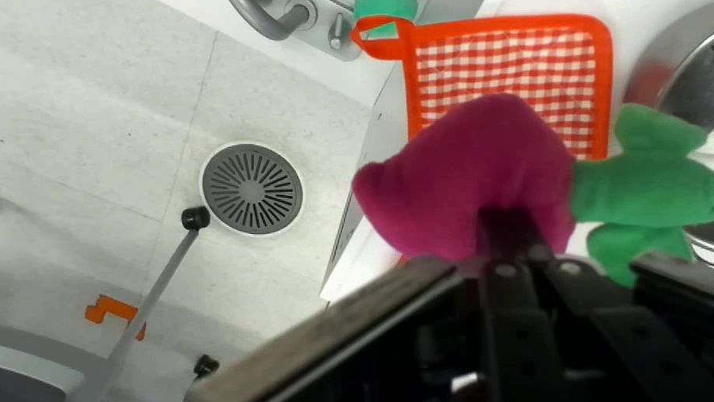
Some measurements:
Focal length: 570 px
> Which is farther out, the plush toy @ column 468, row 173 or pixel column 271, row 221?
pixel column 271, row 221
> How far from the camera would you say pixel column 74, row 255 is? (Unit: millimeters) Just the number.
1533
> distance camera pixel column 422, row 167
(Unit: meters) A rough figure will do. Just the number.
0.17
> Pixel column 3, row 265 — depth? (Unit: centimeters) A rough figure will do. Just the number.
158
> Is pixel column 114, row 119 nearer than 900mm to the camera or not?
Nope
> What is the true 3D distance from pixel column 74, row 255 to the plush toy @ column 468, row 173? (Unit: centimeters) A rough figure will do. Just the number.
157
